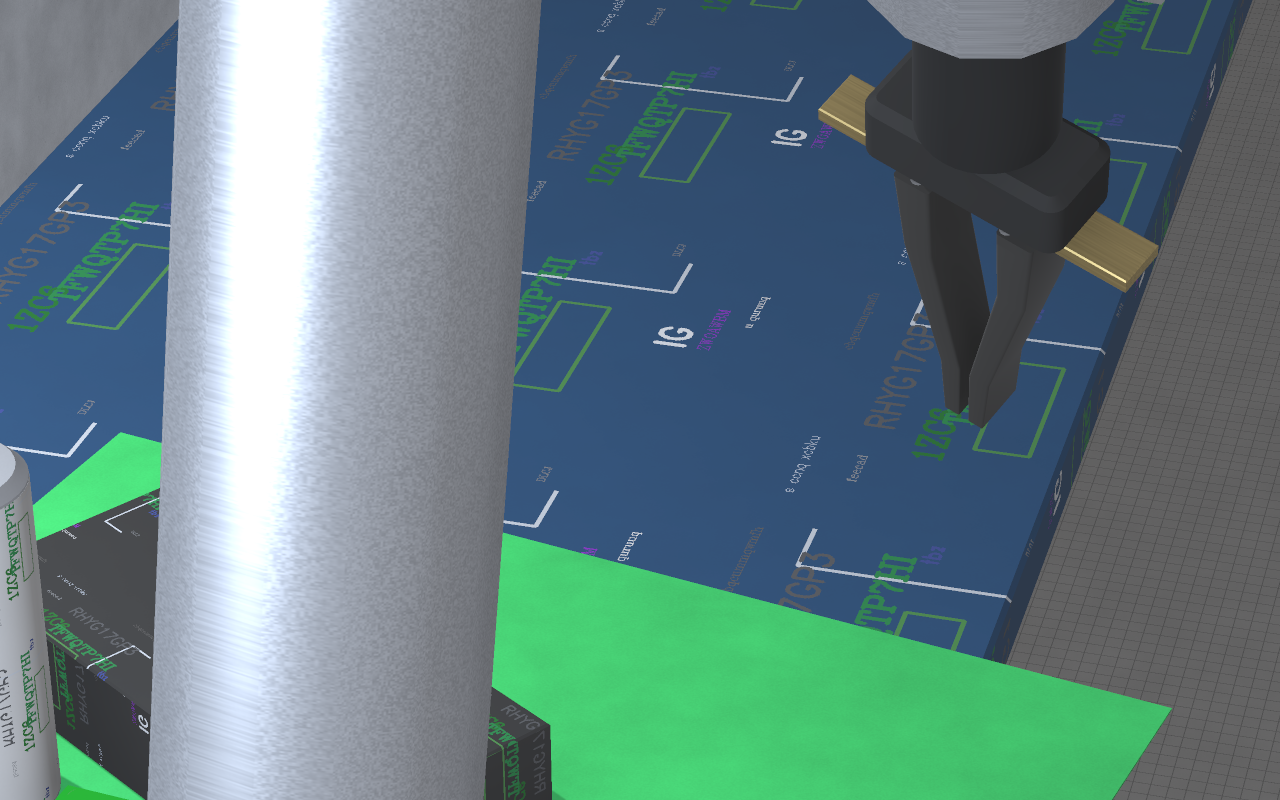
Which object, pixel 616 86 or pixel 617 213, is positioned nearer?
pixel 617 213

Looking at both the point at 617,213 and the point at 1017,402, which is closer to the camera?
the point at 1017,402

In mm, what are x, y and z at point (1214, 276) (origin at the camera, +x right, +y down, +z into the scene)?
(540, -116, 3587)

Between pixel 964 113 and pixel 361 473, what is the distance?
368 millimetres

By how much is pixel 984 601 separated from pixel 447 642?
1.982 ft

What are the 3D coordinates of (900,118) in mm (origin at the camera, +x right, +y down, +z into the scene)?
(81, -87, 1183)

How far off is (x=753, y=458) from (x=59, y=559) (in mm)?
293

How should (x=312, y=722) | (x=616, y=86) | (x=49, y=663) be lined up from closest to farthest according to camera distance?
(x=312, y=722) < (x=49, y=663) < (x=616, y=86)

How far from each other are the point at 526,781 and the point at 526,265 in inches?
16.33

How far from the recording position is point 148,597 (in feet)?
4.459

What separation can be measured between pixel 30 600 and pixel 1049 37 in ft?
1.331

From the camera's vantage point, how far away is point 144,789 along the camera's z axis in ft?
4.332

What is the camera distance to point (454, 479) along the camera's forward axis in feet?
2.746

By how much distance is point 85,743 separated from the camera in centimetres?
134.3

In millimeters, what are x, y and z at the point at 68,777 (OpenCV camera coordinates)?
(-200, 132, 1336)

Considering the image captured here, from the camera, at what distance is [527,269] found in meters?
1.660

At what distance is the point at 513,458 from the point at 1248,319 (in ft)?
6.845

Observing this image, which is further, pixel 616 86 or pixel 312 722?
pixel 616 86

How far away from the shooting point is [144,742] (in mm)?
1308

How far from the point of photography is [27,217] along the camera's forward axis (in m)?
1.706

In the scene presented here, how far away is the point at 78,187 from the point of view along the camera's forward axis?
1.731 m

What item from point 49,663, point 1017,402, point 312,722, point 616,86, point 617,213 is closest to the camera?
point 312,722

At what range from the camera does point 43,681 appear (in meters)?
1.293
